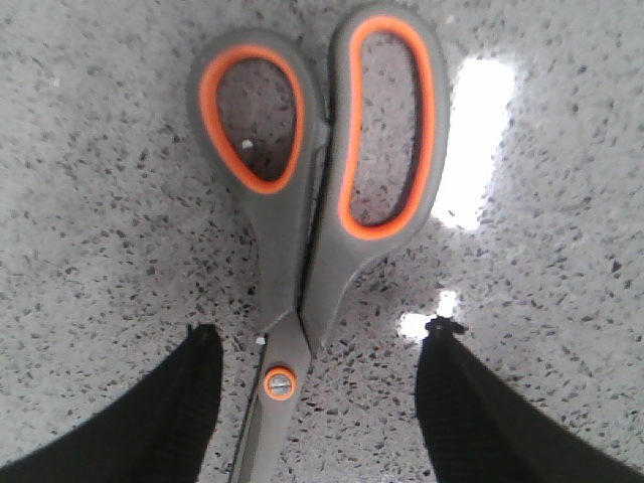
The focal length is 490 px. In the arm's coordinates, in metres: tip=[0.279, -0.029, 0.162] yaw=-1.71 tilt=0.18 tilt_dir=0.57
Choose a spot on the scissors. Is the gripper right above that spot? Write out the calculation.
Scissors: at (283, 233)
Going straight down, the gripper lands at: (333, 300)
Error right in the picture ~ -0.016 m
Error up in the picture ~ 0.020 m
Picture right, in the arm's axes = (cos(yaw), sin(yaw)) = (cos(-1.71), sin(-1.71)) = (-0.139, -0.990)
Picture up, in the arm's axes = (-sin(yaw), cos(yaw)) = (0.990, -0.139)
Move = error right * picture right + error up * picture up = -0.016 * (-0.139, -0.990) + 0.020 * (0.990, -0.139) = (0.022, 0.013) m
Target = tip + move = (0.279, -0.029) + (0.022, 0.013) = (0.301, -0.016) m
Distance to move = sqrt(0.022**2 + 0.013**2) = 0.026 m
Lined up (within 0.02 m)? 0.026 >= 0.02, so no
